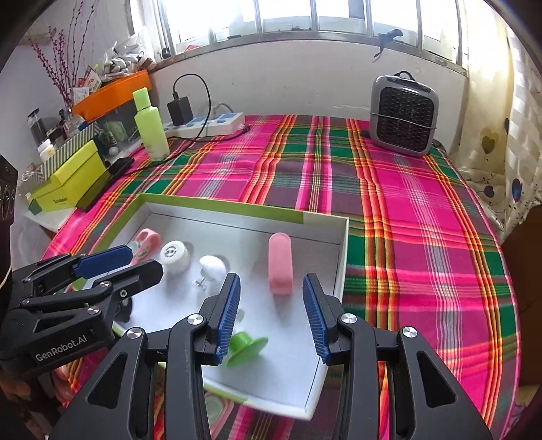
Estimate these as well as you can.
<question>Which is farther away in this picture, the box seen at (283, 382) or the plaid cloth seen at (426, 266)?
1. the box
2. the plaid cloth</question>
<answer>2.</answer>
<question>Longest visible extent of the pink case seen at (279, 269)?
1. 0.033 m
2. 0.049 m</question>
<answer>2.</answer>
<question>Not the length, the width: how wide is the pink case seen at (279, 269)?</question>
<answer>0.018 m</answer>
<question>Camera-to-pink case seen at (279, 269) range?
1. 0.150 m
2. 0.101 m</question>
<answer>1.</answer>
